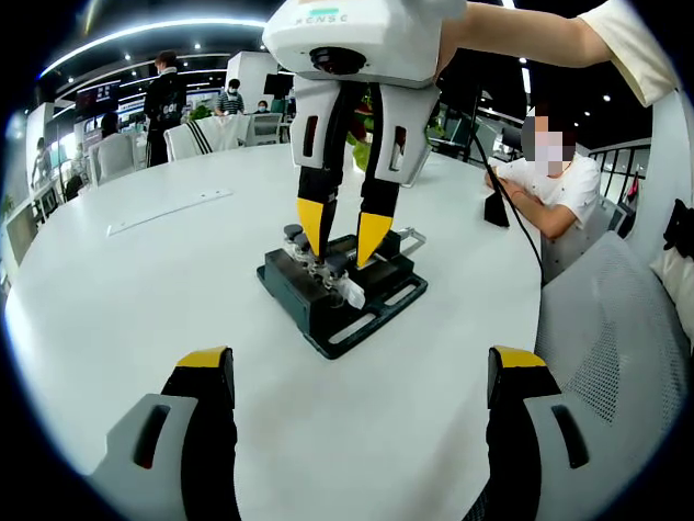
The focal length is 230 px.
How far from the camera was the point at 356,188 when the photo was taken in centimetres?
55.7

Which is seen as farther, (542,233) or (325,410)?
(542,233)

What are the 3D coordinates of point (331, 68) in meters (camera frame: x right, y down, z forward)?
(-0.007, -0.071, 0.065)

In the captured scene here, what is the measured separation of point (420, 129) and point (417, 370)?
0.588 feet

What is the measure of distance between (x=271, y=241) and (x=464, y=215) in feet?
1.457

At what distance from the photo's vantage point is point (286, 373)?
16.3 cm

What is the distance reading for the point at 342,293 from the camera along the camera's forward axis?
0.629 ft

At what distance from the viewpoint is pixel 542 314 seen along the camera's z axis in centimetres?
25.2

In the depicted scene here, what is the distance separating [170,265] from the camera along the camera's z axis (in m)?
0.239

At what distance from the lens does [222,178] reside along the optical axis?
54.2 cm

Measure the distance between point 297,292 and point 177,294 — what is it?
15.1 cm

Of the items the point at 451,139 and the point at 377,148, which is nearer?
the point at 377,148

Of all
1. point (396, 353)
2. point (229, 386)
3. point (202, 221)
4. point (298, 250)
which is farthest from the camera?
point (202, 221)

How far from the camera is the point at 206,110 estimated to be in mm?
2285

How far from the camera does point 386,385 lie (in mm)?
163

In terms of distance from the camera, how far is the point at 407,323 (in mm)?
221

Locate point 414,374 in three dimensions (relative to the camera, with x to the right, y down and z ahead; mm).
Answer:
(56, 96, 173)

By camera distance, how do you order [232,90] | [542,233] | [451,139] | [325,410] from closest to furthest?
[325,410], [542,233], [451,139], [232,90]

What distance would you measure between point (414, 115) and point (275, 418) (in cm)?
20.9

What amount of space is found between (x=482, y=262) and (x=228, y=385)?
378 millimetres

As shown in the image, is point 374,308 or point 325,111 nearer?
point 325,111

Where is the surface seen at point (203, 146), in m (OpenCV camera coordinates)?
(-0.679, -0.522, 0.838)

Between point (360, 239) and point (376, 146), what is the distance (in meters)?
0.062
